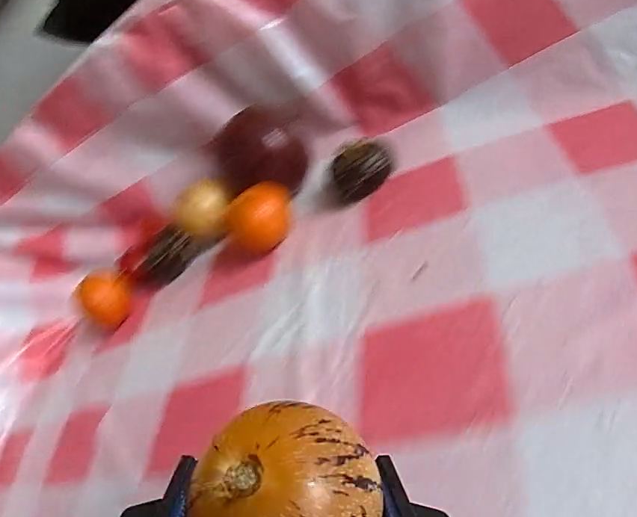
Pick the nearer of the spot at pixel 339,33 and the spot at pixel 473,491. The spot at pixel 473,491.
What depth would a depth sensor at the camera report for the spot at pixel 202,4? 269 mm.
How far away from the viewer does the spot at pixel 453,92 sit? 283 mm.
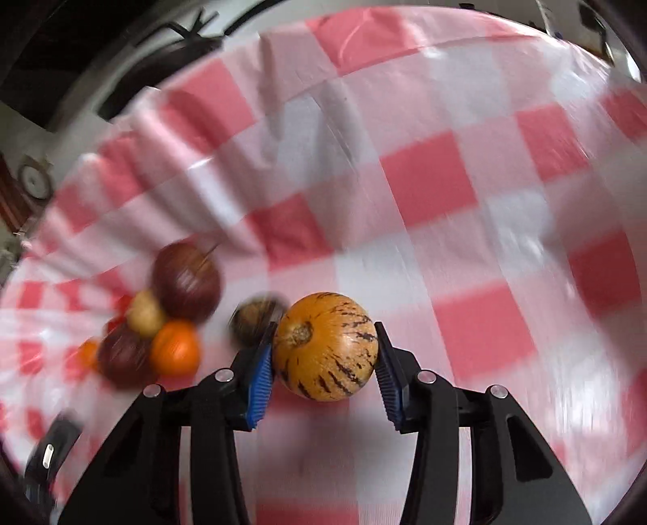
Pick the nearer of the spot at pixel 388,81 and the spot at pixel 470,153. The spot at pixel 388,81.
What depth would a depth sensor at the camera report for the spot at pixel 290,253? 196 mm.
How far away from the viewer does the spot at pixel 395,166 sit? 146 mm.
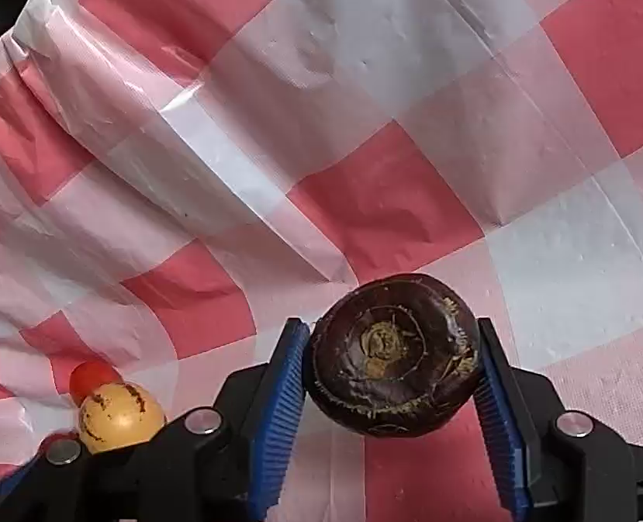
Pick the nearer of the spot at pixel 553,295 and the spot at pixel 185,183. The spot at pixel 553,295.
What depth would a depth sensor at the camera report for the spot at pixel 352,35? 132 mm.
How far away from the viewer does the spot at pixel 483,26 sit? 122 mm.
